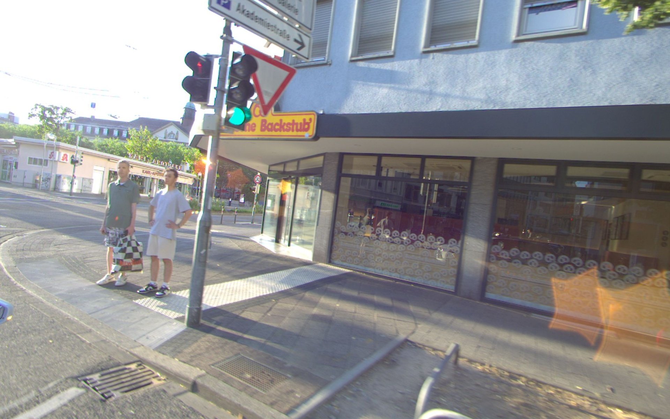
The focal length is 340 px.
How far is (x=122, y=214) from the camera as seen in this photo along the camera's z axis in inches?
203

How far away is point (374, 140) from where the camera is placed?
21.6 feet

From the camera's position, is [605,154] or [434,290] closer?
[605,154]

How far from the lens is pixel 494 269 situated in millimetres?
6649

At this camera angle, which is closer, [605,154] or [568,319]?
[605,154]

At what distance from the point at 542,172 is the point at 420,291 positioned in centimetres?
516

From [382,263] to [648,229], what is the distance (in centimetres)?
742

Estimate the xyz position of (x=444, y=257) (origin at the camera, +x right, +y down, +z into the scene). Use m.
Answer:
(2.24, 0.77, 7.19)

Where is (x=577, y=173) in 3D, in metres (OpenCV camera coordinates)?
(6.08, -1.09, 8.68)

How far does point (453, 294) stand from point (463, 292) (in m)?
0.20

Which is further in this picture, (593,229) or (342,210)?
(593,229)

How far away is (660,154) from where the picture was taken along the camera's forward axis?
5009 millimetres

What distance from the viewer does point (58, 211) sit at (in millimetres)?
14381

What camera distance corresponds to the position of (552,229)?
1510 centimetres

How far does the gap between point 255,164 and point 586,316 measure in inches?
456

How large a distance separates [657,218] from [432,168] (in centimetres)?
594

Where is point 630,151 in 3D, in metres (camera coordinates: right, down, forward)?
(4.26, -0.94, 5.00)

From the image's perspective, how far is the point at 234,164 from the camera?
13.8 meters

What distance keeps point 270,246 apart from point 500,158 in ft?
22.3

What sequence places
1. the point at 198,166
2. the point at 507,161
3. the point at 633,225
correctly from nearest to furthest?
the point at 507,161, the point at 633,225, the point at 198,166

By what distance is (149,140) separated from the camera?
52872 millimetres

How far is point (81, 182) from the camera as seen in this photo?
3167cm

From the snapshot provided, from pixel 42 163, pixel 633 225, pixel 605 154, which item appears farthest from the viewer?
pixel 42 163
